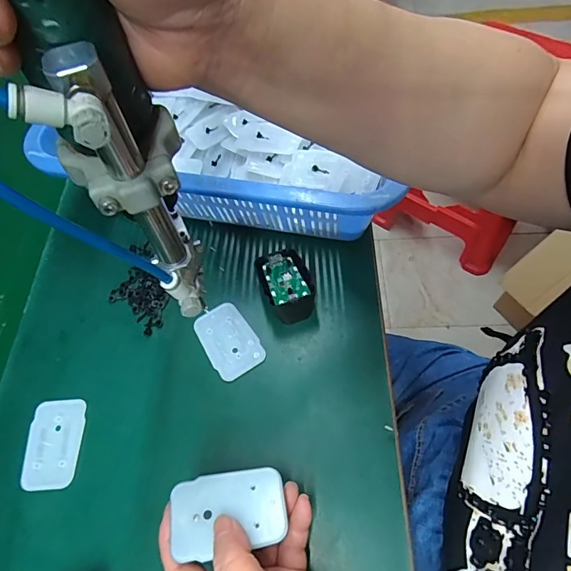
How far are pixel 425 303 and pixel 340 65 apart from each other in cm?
107.9

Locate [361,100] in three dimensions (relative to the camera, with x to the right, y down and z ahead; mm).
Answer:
(34, -84, 188)

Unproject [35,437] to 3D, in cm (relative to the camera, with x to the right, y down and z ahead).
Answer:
(-20.9, 12.7, 34.7)

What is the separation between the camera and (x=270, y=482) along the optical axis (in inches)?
10.32

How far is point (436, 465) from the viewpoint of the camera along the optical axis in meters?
0.329

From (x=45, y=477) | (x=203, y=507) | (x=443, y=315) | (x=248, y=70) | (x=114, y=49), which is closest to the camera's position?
(x=114, y=49)

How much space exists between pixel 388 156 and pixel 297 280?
16.7 centimetres

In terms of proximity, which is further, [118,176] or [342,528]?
[342,528]

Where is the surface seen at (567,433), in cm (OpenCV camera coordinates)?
(14.5, 7.6, 21.3)

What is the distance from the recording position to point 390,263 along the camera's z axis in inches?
48.76

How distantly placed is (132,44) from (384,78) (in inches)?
4.11

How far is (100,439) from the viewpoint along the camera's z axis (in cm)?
34.9

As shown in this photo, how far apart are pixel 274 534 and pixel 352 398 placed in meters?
0.134

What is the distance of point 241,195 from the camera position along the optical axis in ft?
1.113

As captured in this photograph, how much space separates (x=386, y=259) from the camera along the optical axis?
124.2cm

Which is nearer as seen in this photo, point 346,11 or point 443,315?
point 346,11

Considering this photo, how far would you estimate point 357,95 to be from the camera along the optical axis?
18.5 centimetres

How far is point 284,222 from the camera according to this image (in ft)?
1.341

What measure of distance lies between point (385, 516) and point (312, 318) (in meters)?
0.170

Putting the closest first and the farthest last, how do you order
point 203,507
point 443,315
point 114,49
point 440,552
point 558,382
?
point 114,49 → point 558,382 → point 203,507 → point 440,552 → point 443,315

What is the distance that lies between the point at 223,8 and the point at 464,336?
3.722ft

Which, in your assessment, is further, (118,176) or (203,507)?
(203,507)

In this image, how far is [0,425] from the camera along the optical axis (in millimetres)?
354
